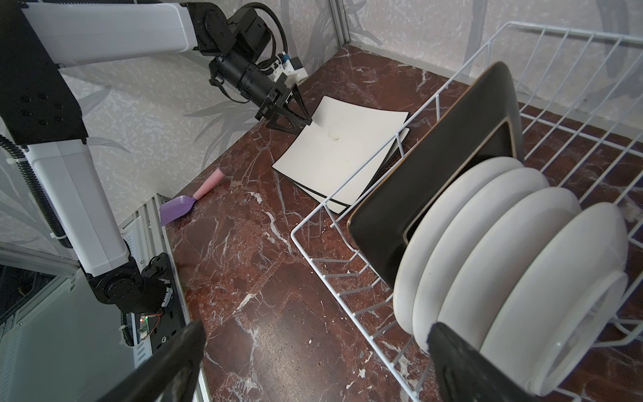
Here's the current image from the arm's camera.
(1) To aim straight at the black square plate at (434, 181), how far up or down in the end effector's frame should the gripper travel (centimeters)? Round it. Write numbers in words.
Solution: up by two centimetres
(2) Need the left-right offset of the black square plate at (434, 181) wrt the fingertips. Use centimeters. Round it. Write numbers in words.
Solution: right by ten centimetres
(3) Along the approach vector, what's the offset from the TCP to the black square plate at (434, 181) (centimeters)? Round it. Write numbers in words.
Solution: eleven centimetres
